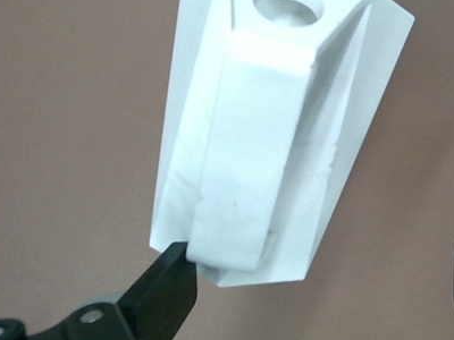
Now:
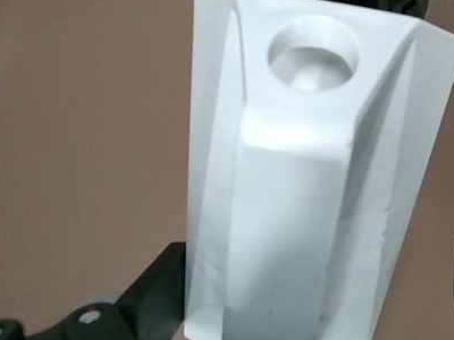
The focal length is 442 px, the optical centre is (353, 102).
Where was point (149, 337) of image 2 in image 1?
on the gripper
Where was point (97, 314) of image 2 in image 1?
on the gripper
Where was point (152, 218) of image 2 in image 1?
[100, 189]
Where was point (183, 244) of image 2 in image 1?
on the gripper
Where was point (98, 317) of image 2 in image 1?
on the gripper
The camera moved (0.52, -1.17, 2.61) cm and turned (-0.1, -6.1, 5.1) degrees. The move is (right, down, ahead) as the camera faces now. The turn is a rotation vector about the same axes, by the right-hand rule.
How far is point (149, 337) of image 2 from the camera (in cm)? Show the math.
Match in image 1: it moves with the camera, so can't triangulate
Depth ≈ 11.8 cm
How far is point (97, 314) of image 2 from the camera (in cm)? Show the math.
Match in image 1: it moves with the camera, so can't triangulate
Depth ≈ 10.4 cm
